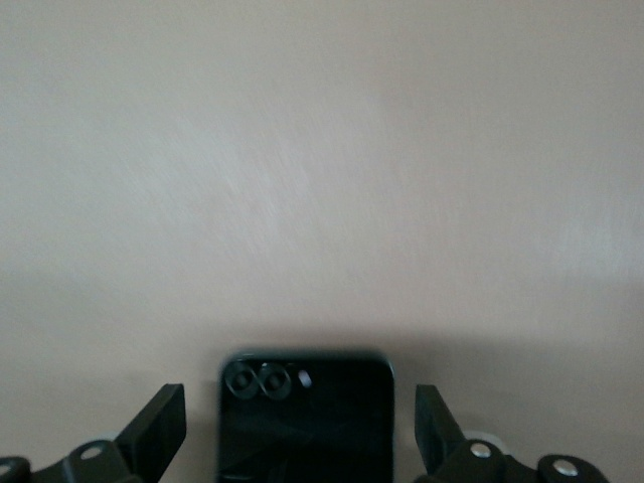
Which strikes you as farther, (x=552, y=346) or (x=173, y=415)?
(x=552, y=346)

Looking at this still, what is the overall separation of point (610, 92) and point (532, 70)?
1.43 inches

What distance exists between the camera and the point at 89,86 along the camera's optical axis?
178mm

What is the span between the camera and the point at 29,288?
6.82 inches

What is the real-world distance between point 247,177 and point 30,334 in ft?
0.39

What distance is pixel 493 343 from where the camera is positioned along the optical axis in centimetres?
17.1

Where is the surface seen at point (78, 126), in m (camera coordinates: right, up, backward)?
(-0.113, 0.055, -0.177)

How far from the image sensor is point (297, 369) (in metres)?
0.16

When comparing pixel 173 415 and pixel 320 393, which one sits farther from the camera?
pixel 320 393

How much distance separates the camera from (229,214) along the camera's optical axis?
0.573 ft

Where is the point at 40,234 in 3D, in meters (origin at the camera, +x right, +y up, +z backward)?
(-0.128, 0.005, -0.175)

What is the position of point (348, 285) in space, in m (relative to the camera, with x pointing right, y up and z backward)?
(0.010, -0.017, -0.173)

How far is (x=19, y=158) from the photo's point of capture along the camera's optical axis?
0.579 feet

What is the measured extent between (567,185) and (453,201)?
0.05 meters

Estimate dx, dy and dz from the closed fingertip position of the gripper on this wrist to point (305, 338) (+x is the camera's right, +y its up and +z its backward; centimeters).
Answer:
(0.2, 2.2, -0.7)

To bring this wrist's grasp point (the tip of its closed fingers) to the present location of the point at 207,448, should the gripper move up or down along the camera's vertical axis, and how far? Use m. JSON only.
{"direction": "down", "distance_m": 0.026}

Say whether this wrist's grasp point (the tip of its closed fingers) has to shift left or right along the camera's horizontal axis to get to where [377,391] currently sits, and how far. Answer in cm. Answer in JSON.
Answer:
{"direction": "right", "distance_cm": 3.2}

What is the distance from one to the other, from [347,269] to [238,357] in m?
0.06

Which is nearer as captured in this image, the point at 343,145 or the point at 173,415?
the point at 173,415

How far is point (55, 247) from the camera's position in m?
0.17

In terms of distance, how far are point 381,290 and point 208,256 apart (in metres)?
0.08

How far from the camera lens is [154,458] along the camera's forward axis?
123mm

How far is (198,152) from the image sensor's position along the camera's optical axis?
0.579 feet

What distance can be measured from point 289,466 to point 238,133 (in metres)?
0.14

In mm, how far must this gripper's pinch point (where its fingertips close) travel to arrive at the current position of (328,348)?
22
